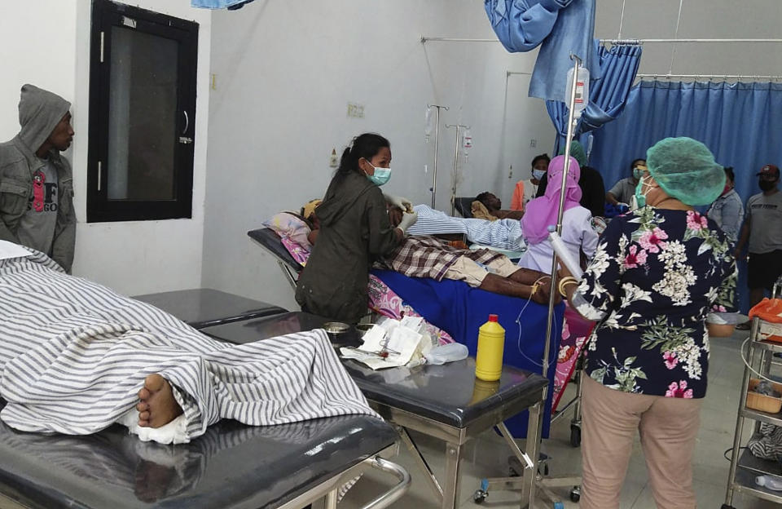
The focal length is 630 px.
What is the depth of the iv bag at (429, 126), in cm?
599.6
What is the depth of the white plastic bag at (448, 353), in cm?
224.2
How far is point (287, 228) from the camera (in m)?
3.45
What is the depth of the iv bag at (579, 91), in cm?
243.2
